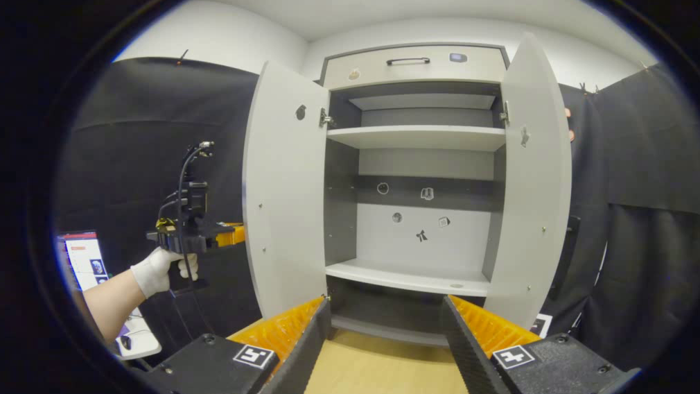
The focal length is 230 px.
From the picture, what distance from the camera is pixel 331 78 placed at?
60.2cm

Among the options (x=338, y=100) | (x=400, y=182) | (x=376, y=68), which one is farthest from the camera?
(x=400, y=182)

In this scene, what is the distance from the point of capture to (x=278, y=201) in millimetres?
472

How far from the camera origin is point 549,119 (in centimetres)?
18.4

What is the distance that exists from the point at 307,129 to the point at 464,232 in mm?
703

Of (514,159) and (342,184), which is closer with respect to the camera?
(514,159)

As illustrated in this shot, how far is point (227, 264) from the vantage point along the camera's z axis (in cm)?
105.1

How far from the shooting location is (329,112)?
0.64m

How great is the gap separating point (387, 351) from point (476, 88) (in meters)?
1.07

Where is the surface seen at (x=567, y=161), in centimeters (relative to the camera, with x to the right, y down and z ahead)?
(25.1, -5.7, 16.5)

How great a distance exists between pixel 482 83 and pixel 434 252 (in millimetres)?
728

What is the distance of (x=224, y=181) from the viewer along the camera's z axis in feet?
3.35

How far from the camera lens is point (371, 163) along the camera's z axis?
90.8cm

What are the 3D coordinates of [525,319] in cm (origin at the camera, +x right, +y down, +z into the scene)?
(24.6, 19.7, 19.7)

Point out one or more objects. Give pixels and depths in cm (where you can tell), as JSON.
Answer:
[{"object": "grey shoe cabinet", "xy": [416, 168], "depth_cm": 83.9}, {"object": "drawer", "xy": [413, 64], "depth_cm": 50.2}, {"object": "small screen", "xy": [80, 259]}]

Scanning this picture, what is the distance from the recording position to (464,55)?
17.16 inches

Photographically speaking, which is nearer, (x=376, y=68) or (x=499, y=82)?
(x=499, y=82)

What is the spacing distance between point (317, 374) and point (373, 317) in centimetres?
33.9
